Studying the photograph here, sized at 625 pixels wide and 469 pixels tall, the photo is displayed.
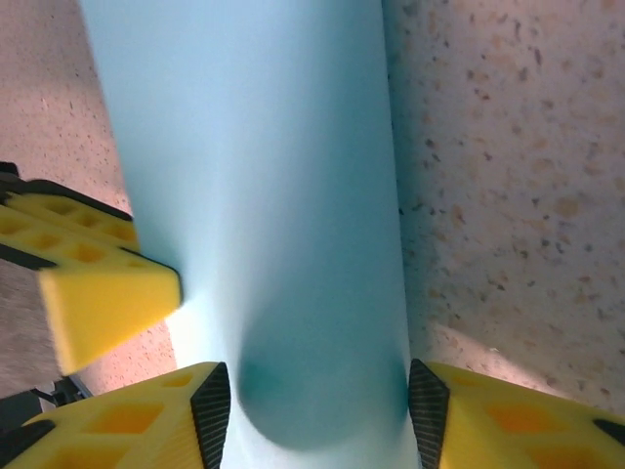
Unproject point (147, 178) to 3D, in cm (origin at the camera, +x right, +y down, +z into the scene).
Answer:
(-5.0, -1.8, 11.4)

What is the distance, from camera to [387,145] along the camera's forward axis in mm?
94

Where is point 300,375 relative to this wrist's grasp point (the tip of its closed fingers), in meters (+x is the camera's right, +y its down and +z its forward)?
(-0.005, 0.000, 0.003)

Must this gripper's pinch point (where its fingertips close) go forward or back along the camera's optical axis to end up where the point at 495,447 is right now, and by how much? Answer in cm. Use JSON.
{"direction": "back", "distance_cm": 3.9}

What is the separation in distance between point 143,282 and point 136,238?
0.103 feet

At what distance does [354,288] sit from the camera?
3.62 inches

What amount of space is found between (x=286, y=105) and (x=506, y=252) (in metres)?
0.062

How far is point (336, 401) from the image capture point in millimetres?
96

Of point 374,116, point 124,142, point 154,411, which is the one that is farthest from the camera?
point 124,142

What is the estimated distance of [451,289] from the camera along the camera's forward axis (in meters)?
0.104

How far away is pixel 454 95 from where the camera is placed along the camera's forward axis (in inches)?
3.59

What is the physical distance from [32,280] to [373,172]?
0.093 m

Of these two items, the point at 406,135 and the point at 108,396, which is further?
the point at 406,135

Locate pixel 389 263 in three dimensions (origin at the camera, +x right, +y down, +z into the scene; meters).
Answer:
(0.019, 0.006, 0.097)

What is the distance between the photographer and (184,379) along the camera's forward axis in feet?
0.260

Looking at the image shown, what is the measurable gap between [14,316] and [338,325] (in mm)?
88

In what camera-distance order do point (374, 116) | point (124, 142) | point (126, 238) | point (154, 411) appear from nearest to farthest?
1. point (154, 411)
2. point (374, 116)
3. point (124, 142)
4. point (126, 238)

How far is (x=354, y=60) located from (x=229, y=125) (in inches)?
1.27

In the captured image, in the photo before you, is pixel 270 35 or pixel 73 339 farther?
pixel 73 339

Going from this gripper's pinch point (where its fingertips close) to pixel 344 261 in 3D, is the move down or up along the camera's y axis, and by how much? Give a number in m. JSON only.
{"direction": "up", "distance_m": 0.029}

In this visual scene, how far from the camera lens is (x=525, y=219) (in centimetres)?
8.7

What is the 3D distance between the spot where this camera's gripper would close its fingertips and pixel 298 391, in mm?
8

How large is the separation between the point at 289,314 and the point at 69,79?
0.251 metres

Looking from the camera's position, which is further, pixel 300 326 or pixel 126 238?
pixel 126 238

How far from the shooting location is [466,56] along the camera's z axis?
0.287ft

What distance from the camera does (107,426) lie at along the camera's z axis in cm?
6.7

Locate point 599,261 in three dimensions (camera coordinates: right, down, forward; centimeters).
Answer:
(6.0, 0.5, 8.0)
